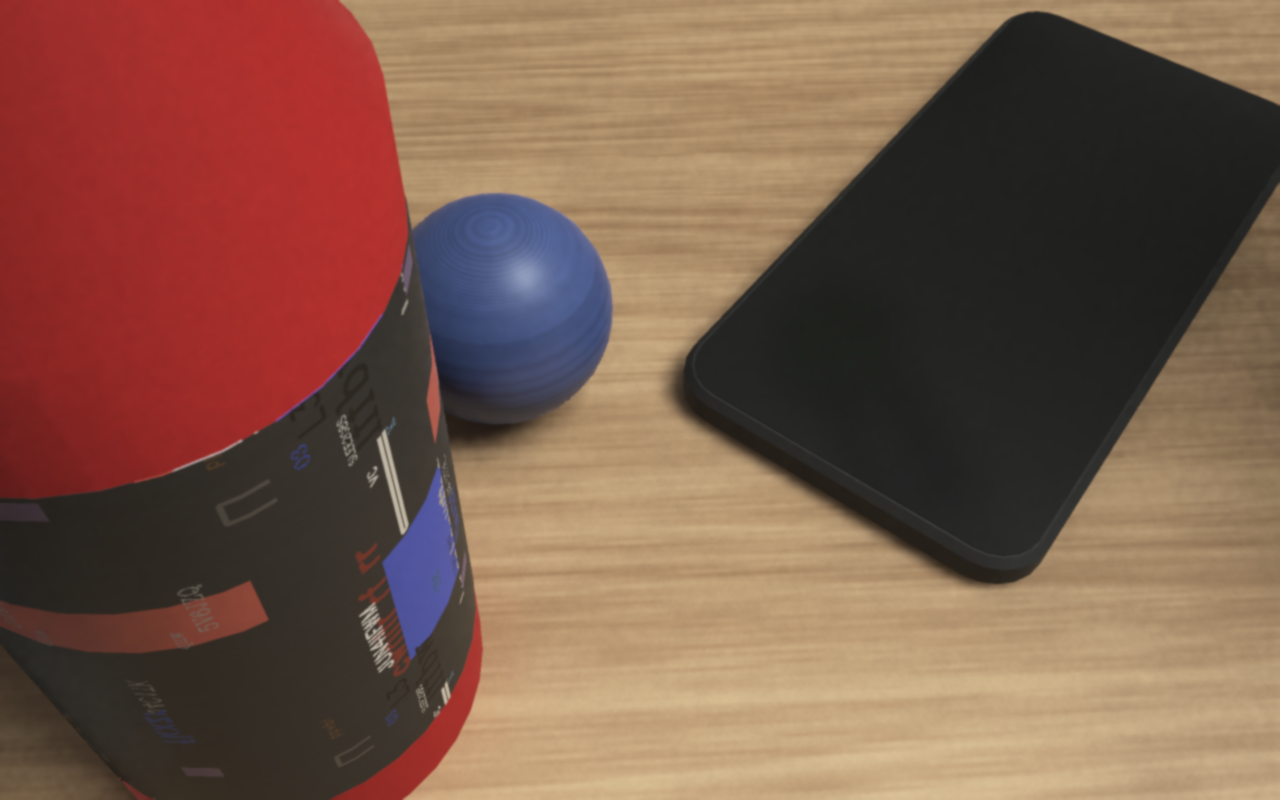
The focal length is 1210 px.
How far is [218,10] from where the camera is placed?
0.319 ft

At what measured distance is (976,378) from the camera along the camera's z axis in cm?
23.5

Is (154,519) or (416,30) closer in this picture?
(154,519)

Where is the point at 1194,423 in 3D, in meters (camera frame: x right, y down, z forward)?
(0.110, 0.005, 0.240)

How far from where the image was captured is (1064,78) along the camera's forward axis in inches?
11.54

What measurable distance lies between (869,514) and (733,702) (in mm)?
44

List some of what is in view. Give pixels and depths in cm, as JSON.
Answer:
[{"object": "phone", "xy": [995, 291], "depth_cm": 24.9}]

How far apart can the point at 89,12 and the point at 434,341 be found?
0.392 feet

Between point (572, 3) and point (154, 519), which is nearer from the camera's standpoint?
point (154, 519)

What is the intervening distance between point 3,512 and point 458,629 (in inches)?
3.17

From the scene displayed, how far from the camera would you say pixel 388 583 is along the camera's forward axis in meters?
0.148

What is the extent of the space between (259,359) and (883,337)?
0.158 m

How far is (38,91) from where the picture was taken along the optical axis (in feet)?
0.291

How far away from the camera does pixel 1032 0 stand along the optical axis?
327 millimetres

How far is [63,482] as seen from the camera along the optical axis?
0.106 meters

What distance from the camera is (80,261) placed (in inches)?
3.67

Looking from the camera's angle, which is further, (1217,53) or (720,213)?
(1217,53)

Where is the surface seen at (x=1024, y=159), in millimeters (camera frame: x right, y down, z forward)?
(87, -55, 275)
